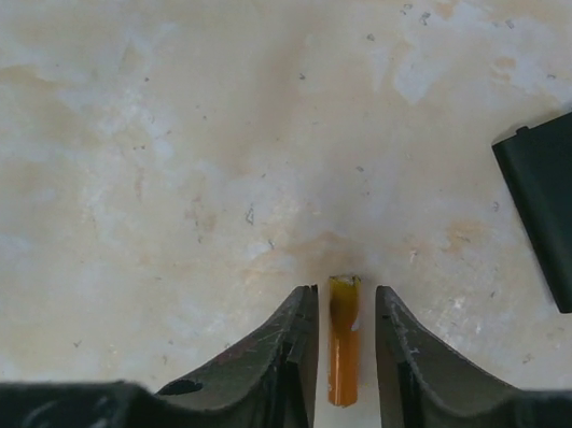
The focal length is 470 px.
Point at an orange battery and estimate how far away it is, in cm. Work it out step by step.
Pixel: (342, 284)
Opposite edges: (344, 276), (344, 405)
Apparent size = 405 - 276 = 129 px
Real size ≈ 4.4 cm
Distance = focal length * real size / apparent size = 470 * 4.4 / 129 = 16.0 cm
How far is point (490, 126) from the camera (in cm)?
15.7
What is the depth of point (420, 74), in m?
0.15
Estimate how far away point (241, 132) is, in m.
0.16
